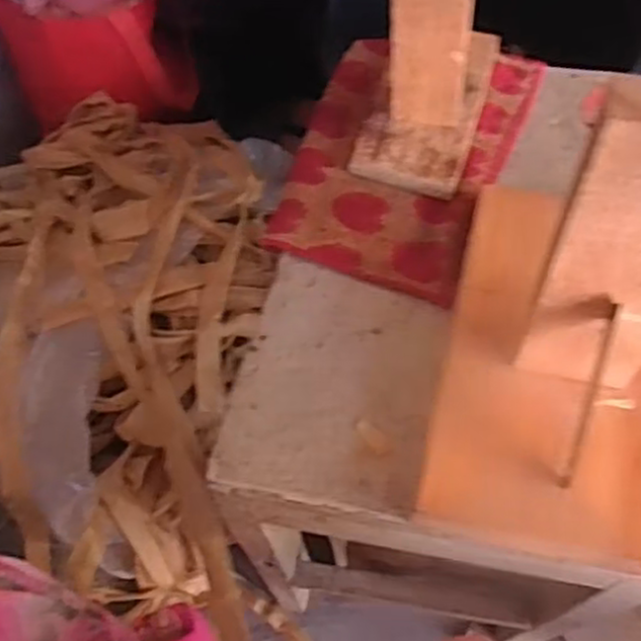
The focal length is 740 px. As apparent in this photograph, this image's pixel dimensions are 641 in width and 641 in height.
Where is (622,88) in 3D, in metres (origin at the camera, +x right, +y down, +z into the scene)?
(0.097, -0.075, 0.231)

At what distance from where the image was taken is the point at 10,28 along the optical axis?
81.8 centimetres

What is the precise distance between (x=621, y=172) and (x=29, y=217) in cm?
61.8

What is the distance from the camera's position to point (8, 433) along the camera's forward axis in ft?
1.979

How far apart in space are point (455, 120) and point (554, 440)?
22.8cm

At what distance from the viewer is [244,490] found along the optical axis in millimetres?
400

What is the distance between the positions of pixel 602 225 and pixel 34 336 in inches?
19.27

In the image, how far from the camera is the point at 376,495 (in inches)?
15.35

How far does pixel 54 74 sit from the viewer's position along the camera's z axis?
2.733 feet

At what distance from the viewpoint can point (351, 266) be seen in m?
0.457

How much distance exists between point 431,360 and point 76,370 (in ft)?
1.048

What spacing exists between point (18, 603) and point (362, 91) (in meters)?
0.382

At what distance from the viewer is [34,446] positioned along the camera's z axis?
1.960 feet

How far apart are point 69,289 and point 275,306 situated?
0.916 ft

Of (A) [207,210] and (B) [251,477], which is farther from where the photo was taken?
(A) [207,210]

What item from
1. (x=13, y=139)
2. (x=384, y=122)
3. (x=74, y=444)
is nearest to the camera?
(x=384, y=122)

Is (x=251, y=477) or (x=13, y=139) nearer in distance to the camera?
(x=251, y=477)

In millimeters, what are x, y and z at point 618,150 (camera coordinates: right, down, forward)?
(99, -56, 238)

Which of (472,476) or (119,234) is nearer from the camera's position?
(472,476)

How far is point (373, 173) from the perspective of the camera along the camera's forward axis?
0.477 metres

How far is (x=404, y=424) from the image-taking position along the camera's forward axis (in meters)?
0.408

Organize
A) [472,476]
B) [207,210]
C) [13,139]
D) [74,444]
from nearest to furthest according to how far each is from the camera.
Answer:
[472,476], [74,444], [207,210], [13,139]

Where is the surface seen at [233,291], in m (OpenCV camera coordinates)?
(-0.075, -0.026, 0.645)
